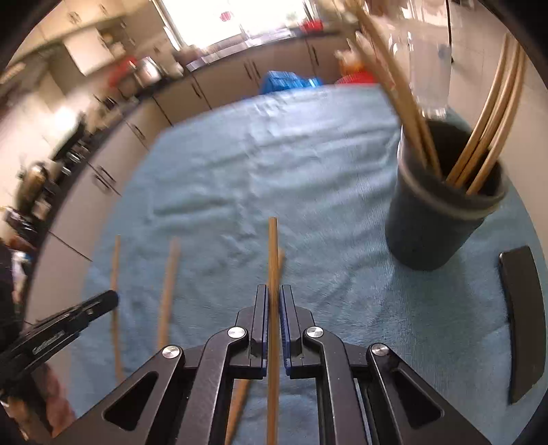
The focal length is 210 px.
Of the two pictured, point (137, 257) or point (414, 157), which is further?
point (137, 257)

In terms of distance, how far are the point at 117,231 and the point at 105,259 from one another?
0.06m

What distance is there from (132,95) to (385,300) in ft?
5.72

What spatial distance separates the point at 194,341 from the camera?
0.555ft

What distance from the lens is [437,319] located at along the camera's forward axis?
12.0cm

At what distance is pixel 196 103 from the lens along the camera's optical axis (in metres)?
1.17

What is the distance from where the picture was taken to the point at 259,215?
0.22 metres

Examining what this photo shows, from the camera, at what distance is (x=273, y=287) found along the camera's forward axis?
0.11 meters

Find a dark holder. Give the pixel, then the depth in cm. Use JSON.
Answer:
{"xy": [438, 212], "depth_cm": 8.7}

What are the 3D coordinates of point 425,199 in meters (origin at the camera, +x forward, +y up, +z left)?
(0.090, 0.020, -0.085)

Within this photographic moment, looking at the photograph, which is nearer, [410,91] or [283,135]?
[410,91]

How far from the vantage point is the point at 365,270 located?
0.532ft

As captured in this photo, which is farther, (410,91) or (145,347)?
(145,347)

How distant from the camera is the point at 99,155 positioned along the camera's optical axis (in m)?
0.74

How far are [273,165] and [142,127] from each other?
127.5 centimetres

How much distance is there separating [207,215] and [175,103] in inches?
55.53

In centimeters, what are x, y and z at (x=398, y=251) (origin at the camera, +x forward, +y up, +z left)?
(14.8, -1.2, -10.5)

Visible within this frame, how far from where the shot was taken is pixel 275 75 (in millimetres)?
653
